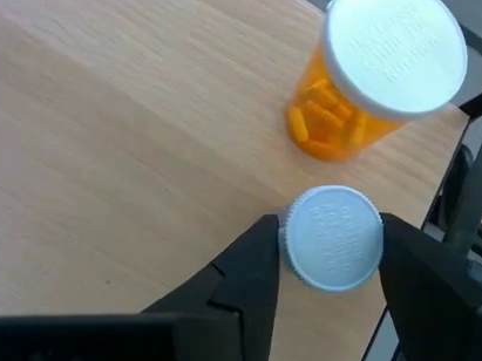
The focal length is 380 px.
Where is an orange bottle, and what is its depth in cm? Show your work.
Location: (385, 73)
Edges: (330, 2), (400, 126)
Apparent size = sqrt((400 - 330)**2 + (126 - 2)**2) = 142 px
Real size ~ 3.9 cm
Distance = focal length * real size / apparent size = 380 * 3.9 / 142 = 10.4 cm
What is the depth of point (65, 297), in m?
0.128
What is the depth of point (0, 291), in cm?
12.4
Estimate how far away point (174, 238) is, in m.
0.142
